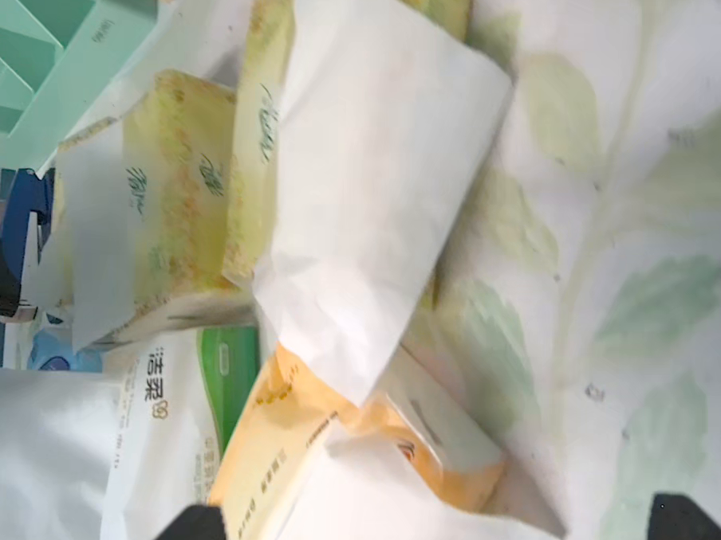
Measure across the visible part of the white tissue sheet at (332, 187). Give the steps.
Real span: about 11.8 cm
Edges: (269, 324), (414, 11)
Apparent span = sqrt((414 - 269)^2 + (324 - 11)^2) = 345 px
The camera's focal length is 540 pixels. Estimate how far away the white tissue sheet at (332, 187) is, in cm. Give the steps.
Depth = focal length * real span / apparent span = 540 * 11.8 / 345 = 18.5 cm
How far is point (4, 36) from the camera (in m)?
0.50
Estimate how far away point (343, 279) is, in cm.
18.3
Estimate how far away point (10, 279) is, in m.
0.50
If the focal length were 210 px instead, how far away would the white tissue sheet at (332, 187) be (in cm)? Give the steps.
Depth = focal length * real span / apparent span = 210 * 11.8 / 345 = 7.2 cm
